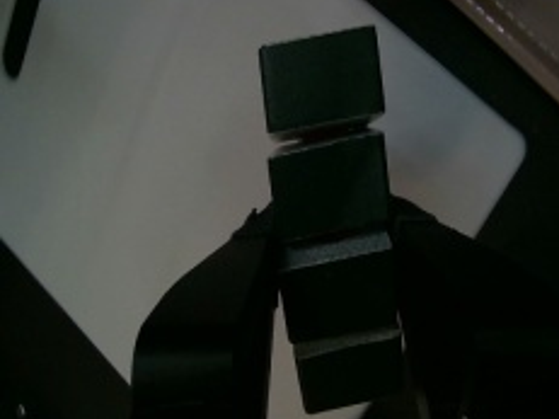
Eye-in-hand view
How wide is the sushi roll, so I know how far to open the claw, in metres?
0.033 metres
